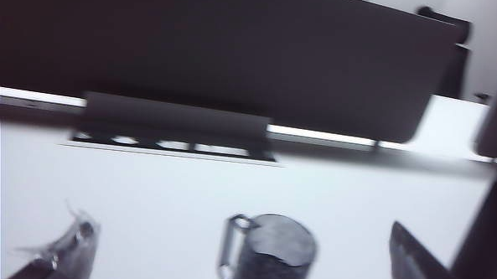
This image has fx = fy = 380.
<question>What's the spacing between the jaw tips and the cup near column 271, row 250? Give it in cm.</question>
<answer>31.0 centimeters</answer>
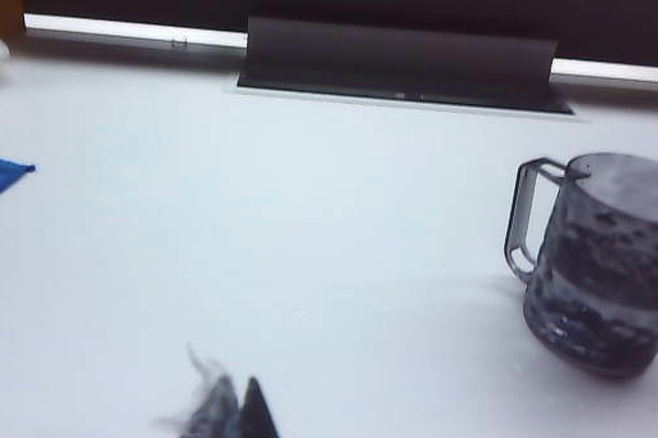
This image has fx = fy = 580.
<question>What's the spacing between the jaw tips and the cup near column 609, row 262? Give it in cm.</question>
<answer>25.1 centimeters</answer>
